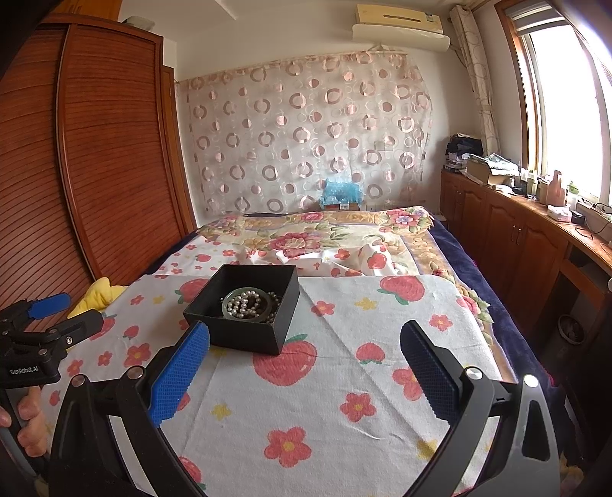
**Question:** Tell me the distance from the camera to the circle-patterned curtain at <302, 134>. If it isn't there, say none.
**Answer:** Around 1.86 metres.

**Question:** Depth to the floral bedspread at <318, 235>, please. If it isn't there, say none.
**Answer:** Around 1.26 metres.

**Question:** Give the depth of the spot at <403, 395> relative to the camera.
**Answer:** Around 0.20 metres.

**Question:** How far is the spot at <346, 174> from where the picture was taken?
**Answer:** Around 2.02 metres.

